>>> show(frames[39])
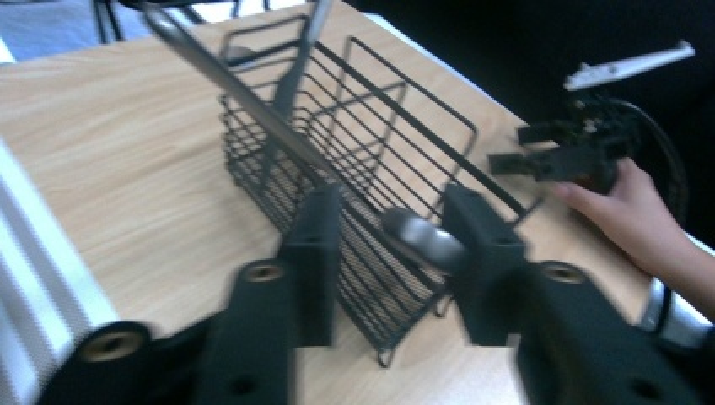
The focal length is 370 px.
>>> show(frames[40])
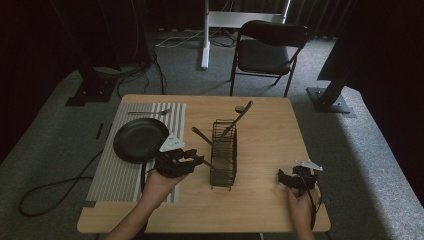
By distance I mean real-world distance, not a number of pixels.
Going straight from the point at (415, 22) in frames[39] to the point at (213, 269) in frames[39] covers 1.537 metres.
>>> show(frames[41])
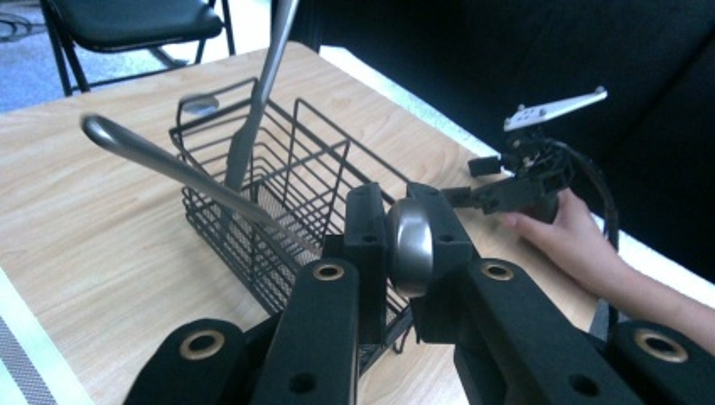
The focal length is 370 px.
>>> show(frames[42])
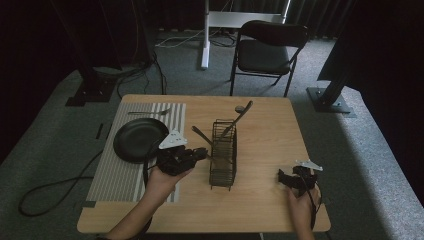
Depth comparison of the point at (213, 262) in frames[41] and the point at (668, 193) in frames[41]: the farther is the point at (668, 193) in frames[41].
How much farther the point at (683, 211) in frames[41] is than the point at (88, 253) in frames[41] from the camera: 0.728 metres.
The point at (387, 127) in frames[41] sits 0.535 metres from the camera.
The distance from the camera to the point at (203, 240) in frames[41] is 0.342 metres.
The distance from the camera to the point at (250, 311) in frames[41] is 0.307 metres.
